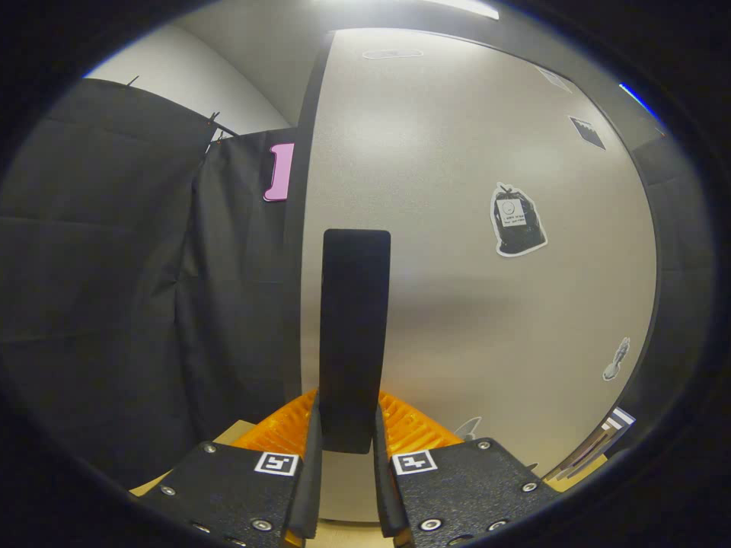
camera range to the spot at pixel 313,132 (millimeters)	140
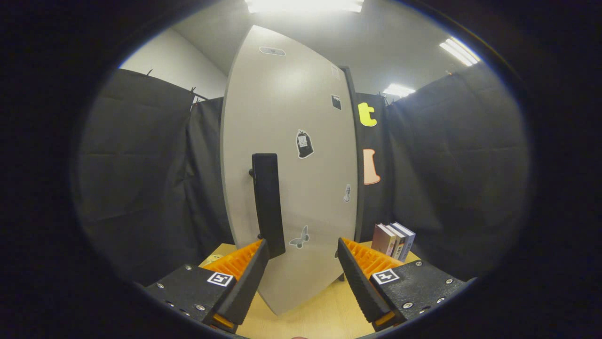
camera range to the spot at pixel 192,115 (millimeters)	944
